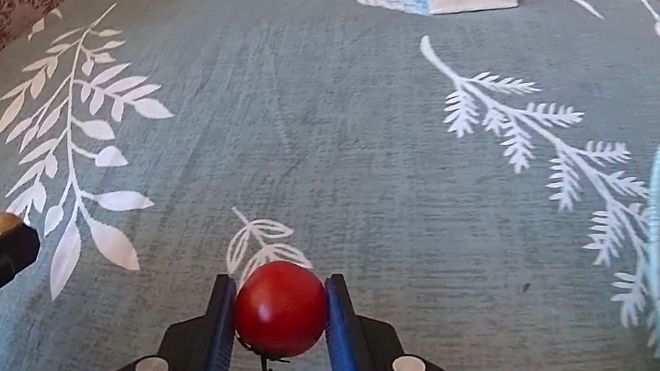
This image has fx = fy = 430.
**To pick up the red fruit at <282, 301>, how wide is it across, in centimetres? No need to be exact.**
Somewhere near 3 centimetres.

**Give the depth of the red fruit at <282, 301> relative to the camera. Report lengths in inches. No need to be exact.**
It's about 4 inches away.

